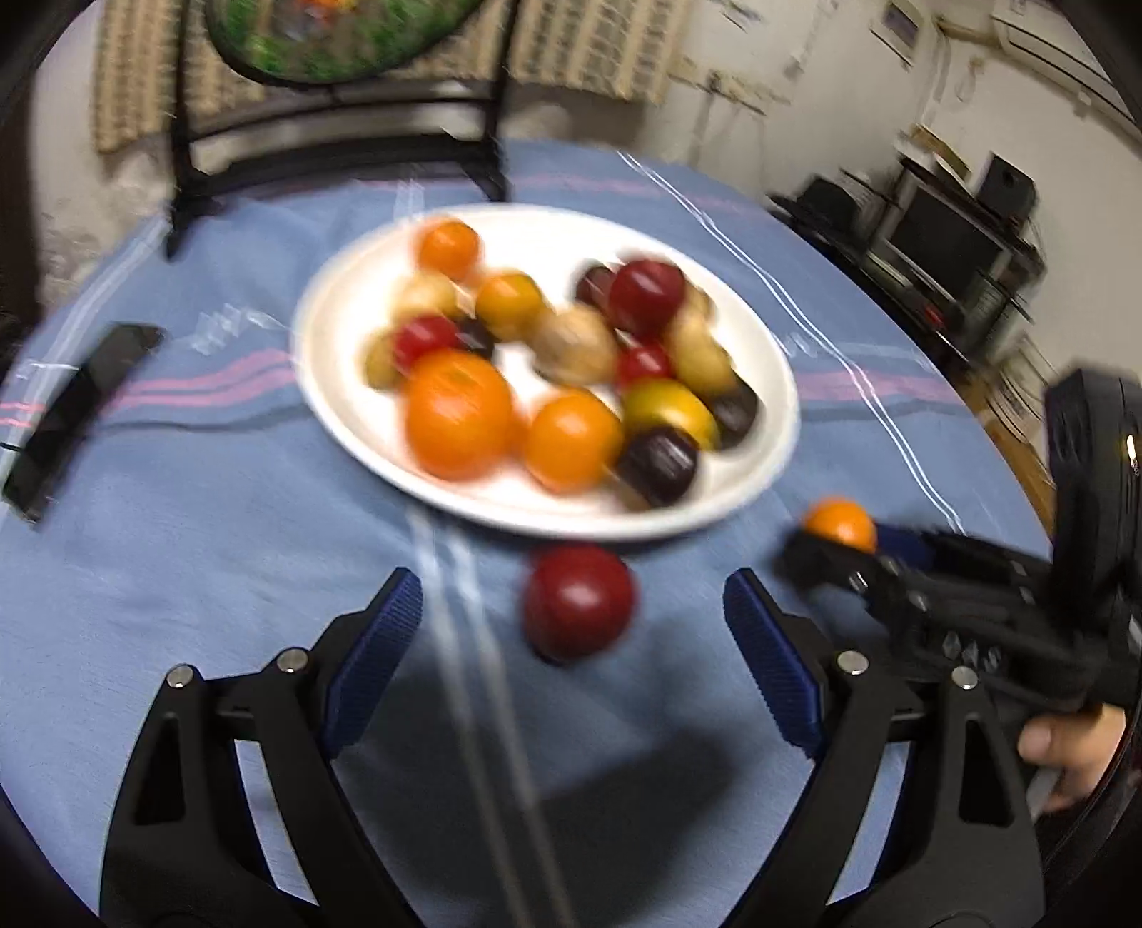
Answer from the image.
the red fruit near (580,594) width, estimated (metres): 0.03
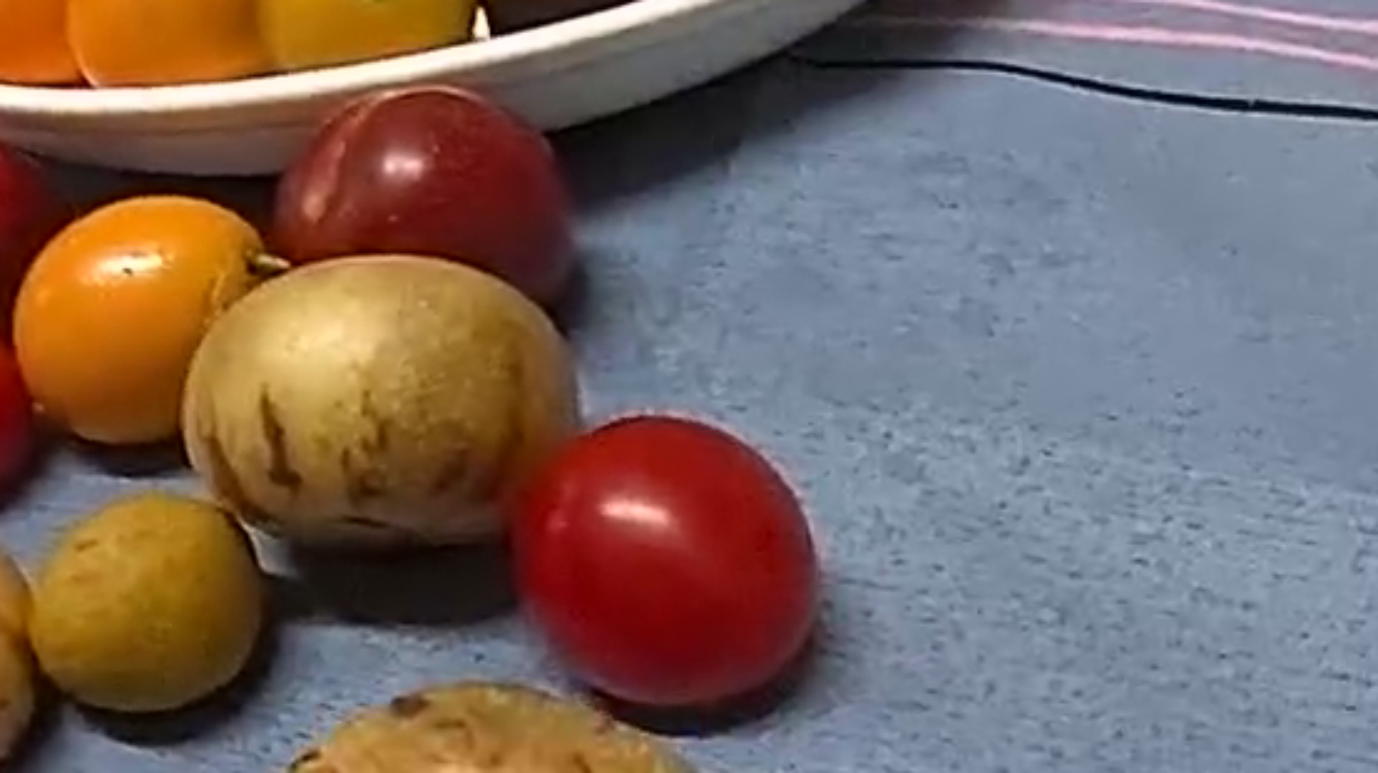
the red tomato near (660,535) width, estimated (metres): 0.03
